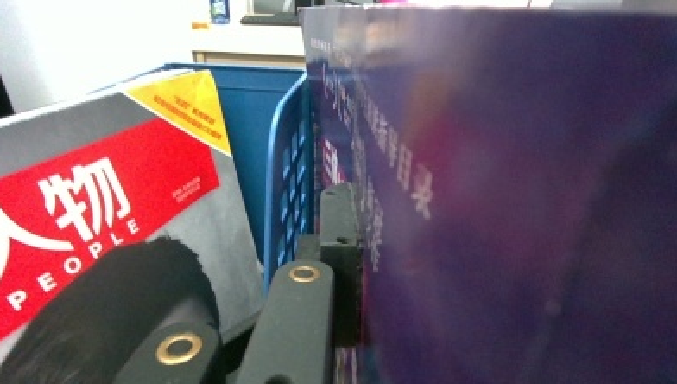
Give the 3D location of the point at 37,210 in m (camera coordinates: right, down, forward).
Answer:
(-0.108, 0.007, 0.132)

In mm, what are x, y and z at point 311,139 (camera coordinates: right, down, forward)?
(-16, -31, 219)

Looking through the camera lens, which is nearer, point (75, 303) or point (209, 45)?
point (75, 303)

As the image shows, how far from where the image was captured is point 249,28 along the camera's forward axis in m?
1.350

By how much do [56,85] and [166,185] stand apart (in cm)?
155.3

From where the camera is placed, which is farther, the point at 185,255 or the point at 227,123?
the point at 227,123

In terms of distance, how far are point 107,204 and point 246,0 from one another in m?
1.734

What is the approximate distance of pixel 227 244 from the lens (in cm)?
22.4

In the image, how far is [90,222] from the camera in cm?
14.8

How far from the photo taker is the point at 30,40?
4.172ft

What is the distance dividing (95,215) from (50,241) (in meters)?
0.019

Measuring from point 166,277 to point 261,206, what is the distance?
0.077 metres

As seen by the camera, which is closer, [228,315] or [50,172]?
[50,172]

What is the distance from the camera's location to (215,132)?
0.675 ft

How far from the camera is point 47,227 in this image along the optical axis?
13.5cm

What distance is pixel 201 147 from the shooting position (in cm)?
20.2

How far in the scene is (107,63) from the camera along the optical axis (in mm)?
1303
